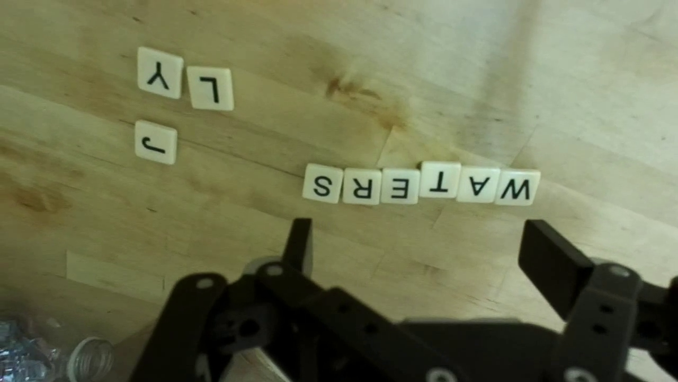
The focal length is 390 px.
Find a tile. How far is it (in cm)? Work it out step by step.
Position in the image: (159, 64)
Opposite edges: (137, 67), (181, 78)
Apparent size = sqrt((181 - 137)**2 + (78 - 67)**2) = 45 px
Real size ~ 1.9 cm
Depth = focal length * real size / apparent size = 390 * 1.9 / 45 = 16.5 cm
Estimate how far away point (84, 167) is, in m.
0.202
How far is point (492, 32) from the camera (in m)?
0.159
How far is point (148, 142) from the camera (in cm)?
18.8
